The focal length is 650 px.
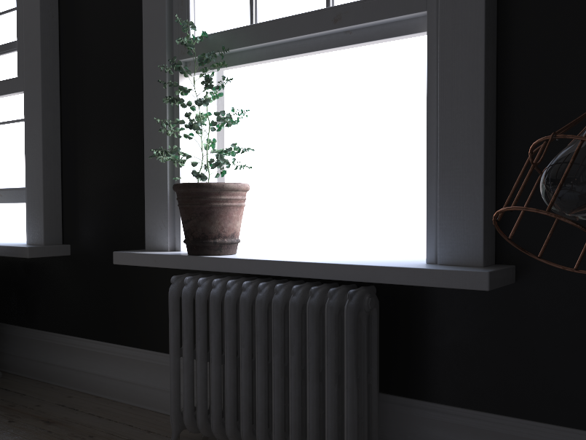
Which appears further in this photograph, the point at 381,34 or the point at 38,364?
the point at 38,364

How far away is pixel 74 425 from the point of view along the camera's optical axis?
3.35 metres

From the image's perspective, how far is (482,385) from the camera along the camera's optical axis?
8.36 ft

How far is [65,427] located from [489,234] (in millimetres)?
2342

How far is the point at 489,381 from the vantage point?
253 centimetres

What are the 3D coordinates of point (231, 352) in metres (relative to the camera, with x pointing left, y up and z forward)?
(0.27, -0.58, 2.81)

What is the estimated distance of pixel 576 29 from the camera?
234 cm

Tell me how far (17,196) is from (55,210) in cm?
43

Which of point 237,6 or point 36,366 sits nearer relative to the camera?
point 237,6

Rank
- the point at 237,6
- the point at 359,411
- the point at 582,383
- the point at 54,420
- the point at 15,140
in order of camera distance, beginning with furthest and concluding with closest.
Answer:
the point at 15,140
the point at 54,420
the point at 237,6
the point at 359,411
the point at 582,383

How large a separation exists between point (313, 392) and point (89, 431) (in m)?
1.38

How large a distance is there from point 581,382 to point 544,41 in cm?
125

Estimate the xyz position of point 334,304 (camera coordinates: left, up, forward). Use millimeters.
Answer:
(-161, -328, 2511)

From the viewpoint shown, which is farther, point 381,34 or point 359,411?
point 381,34

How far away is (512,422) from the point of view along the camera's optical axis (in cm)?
248

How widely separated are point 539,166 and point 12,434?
2.77m

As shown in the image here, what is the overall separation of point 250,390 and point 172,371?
1.49 ft

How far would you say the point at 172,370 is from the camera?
9.88 ft

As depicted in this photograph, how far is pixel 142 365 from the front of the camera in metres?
3.67

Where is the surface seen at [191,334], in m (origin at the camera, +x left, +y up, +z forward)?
(0.47, -0.53, 2.97)

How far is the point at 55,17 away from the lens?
4073mm

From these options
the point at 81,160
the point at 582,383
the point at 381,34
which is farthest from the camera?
the point at 81,160

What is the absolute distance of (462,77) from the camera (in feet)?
8.00
